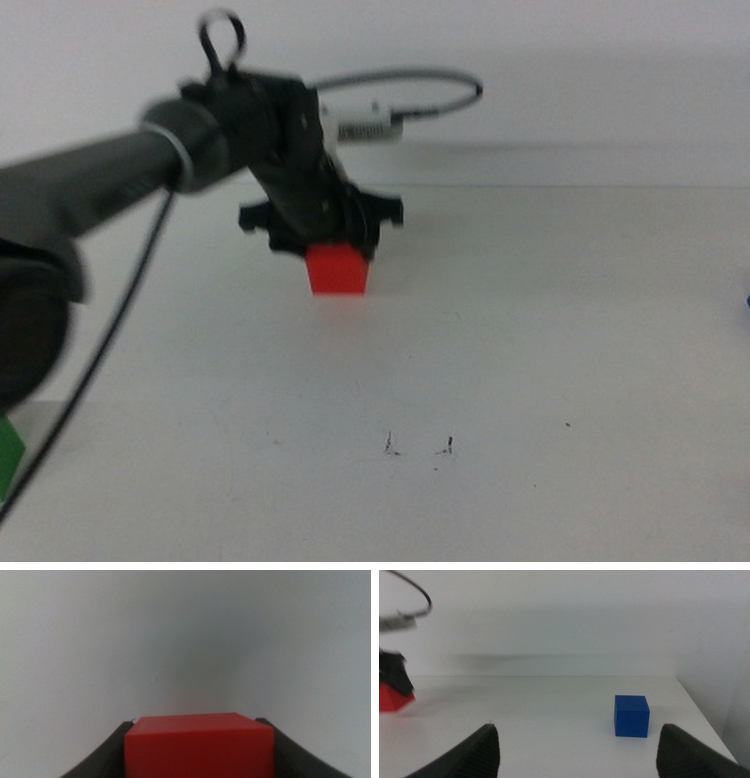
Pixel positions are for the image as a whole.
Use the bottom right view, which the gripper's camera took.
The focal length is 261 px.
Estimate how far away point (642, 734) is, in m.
0.422
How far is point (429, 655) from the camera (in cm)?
67.5
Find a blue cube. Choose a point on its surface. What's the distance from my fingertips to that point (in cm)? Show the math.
Where the fingertips would meet: at (576, 745), depth ≈ 11.9 cm
Blue cube: at (631, 716), depth ≈ 41.0 cm
Forward = object depth − fingertip depth = 41.0 − 11.9 = 29.1 cm
Right of the fingertips ≈ 10.4 cm
Down from the fingertips ≈ 3.2 cm
Total distance = √(forward² + right² + down²) = √(29.1² + 10.4² + 3.2²) = 31.1 cm
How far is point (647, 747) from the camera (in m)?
0.402
